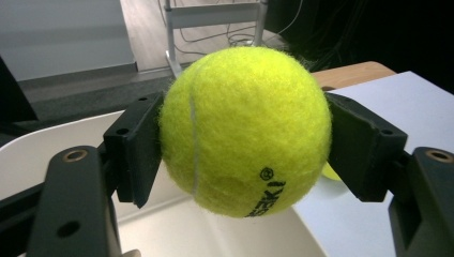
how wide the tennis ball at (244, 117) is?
7 centimetres
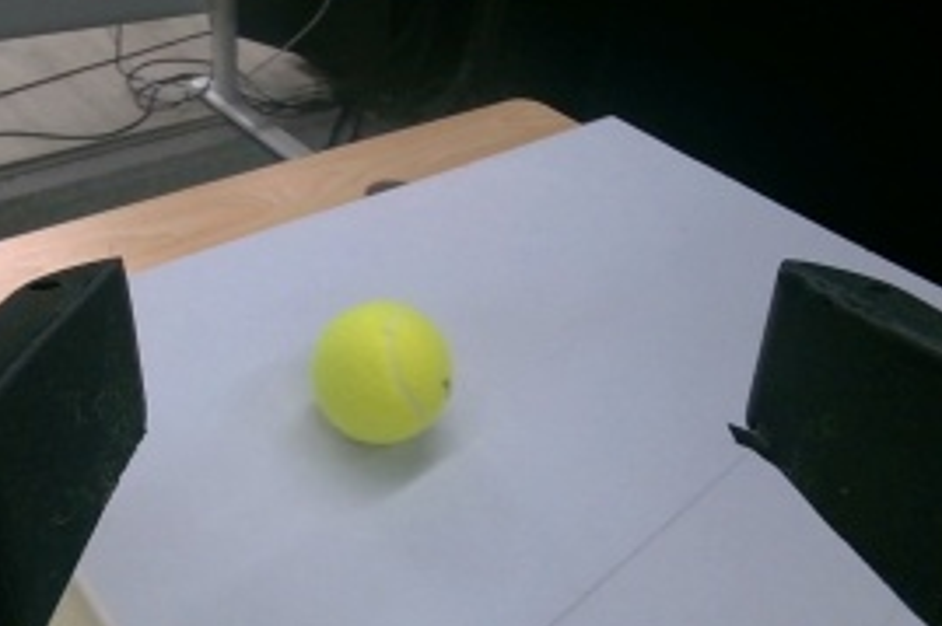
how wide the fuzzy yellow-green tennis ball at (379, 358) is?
6 centimetres
